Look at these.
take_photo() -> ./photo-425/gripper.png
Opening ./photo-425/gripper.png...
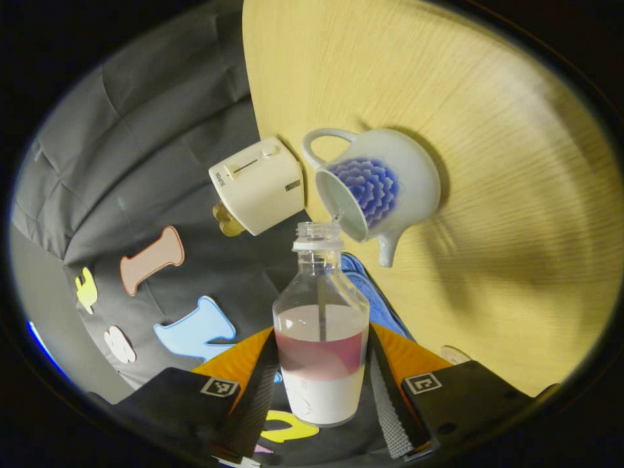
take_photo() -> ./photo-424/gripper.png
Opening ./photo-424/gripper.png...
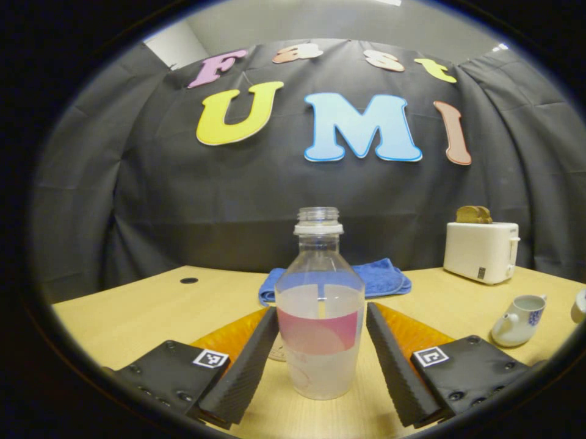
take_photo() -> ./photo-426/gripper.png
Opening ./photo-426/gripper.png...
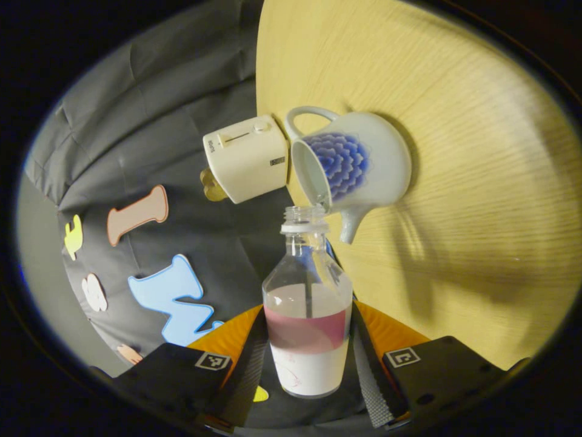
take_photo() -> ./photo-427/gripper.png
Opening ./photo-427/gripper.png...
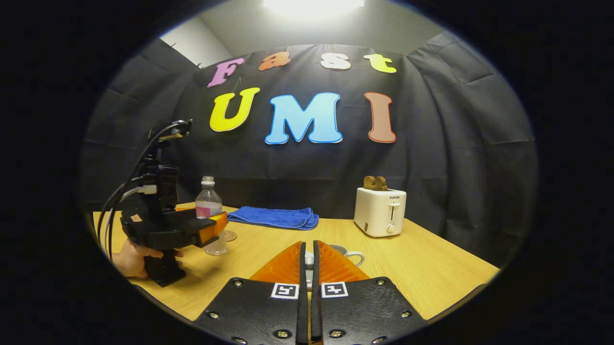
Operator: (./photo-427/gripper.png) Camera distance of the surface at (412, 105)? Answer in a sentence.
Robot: The depth is 60.5 centimeters.
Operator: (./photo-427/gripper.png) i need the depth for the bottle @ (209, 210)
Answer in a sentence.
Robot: I'd say 24.5 centimeters.
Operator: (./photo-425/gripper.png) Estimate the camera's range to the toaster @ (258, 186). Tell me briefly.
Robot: Somewhere near 36.7 centimeters.
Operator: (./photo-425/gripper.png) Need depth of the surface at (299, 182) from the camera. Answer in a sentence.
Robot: It's about 41.9 centimeters away.
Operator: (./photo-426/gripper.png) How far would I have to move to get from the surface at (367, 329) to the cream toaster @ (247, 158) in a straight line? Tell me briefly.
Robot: approx 36.8 centimeters
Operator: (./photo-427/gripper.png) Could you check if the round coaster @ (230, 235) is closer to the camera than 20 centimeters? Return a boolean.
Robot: false
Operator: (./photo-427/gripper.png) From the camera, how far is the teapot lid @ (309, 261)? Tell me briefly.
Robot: Approximately 9.9 centimeters.
